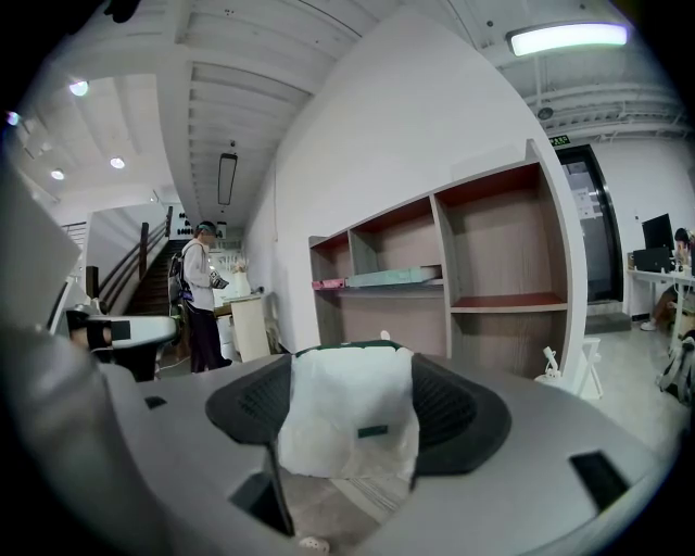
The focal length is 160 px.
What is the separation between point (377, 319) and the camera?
689 mm

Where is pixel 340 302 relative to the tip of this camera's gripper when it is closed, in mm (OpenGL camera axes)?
(-53, -90, -764)

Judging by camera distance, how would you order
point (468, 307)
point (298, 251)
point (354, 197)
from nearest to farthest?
point (468, 307)
point (354, 197)
point (298, 251)

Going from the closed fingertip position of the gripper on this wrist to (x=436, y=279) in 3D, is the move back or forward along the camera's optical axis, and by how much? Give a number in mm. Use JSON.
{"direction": "forward", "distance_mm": 282}

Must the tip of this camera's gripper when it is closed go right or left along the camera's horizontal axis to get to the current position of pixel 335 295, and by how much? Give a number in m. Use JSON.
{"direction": "left", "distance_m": 0.083}

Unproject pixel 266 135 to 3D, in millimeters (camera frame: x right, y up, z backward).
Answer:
(-1010, 1669, -1465)

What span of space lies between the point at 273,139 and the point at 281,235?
1.296 meters

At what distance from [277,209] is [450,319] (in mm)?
1837

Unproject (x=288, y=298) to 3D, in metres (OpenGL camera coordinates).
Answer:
(-0.600, -0.212, -1.490)

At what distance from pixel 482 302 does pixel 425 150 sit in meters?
0.514

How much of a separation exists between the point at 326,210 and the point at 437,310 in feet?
2.560

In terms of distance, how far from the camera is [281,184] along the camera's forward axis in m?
1.513

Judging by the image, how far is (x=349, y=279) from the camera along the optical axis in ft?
1.762

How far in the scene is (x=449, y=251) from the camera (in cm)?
36.2

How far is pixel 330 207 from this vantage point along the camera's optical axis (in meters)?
0.883

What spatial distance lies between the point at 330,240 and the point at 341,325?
0.458m

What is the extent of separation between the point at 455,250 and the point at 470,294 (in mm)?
133

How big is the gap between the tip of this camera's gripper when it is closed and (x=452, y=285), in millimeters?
356

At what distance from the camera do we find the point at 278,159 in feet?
5.345

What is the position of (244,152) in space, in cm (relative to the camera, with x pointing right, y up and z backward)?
(-139.7, 161.2, -162.4)

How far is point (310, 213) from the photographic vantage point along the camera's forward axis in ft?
3.492

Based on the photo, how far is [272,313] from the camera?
2.043 metres

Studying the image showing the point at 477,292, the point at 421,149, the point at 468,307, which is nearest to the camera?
the point at 468,307

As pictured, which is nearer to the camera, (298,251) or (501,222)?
(501,222)

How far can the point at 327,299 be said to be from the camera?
33.37 inches

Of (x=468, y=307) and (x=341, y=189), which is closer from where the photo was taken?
(x=468, y=307)

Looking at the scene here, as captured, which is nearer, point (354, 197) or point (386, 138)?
point (386, 138)
